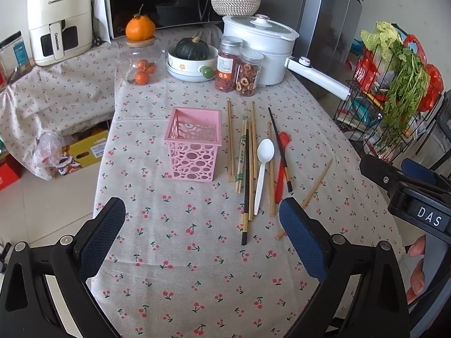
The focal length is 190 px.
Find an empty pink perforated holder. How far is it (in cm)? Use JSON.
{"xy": [192, 144], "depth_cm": 25.0}
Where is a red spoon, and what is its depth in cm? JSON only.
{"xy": [281, 171], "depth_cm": 34.4}
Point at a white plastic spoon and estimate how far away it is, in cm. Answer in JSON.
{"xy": [262, 165], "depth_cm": 33.6}
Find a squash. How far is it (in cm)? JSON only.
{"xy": [192, 48], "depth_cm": 48.5}
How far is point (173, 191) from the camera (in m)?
0.308
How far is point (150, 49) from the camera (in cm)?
47.1
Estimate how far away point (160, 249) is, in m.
0.238
